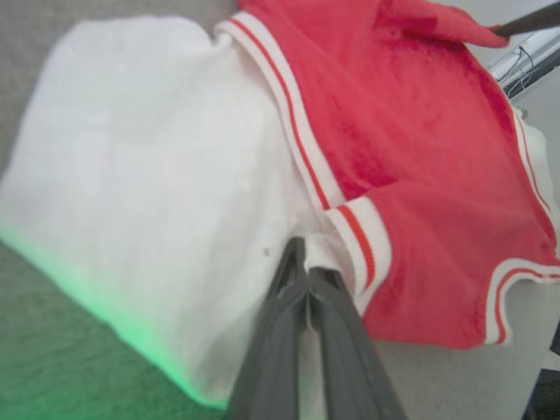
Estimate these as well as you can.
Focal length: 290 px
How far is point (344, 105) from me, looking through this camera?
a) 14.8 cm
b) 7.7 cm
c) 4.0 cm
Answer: a)
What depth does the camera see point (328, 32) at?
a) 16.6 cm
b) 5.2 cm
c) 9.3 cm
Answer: a)
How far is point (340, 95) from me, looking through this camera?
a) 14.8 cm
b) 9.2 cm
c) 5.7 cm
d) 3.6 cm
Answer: a)
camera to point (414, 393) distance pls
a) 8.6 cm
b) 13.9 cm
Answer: b)
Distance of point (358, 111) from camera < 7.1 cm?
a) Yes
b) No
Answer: b)
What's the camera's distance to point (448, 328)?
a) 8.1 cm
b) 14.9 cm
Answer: b)
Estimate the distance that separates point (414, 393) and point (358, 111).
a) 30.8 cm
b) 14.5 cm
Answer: b)
